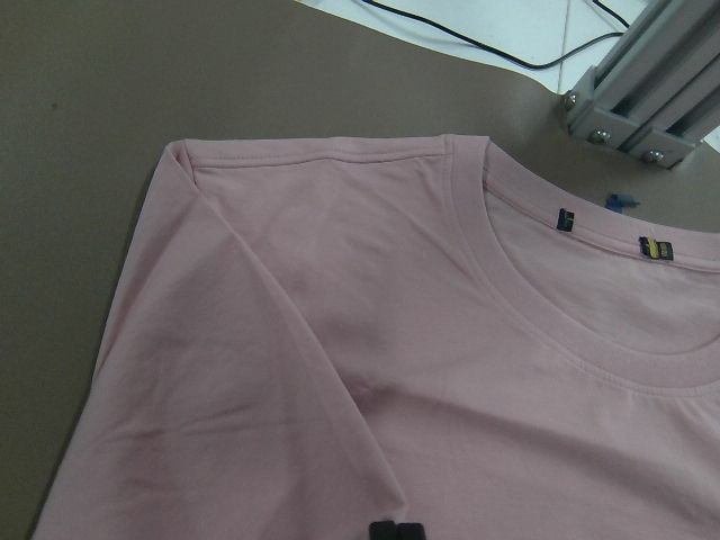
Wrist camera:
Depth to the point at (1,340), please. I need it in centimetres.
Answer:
19.8 centimetres
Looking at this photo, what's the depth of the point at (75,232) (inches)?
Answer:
8.7 inches
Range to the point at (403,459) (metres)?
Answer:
0.209 metres
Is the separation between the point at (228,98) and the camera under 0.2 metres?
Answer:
No
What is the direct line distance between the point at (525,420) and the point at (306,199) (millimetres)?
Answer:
140 millimetres
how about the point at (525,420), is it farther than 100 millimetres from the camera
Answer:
Yes
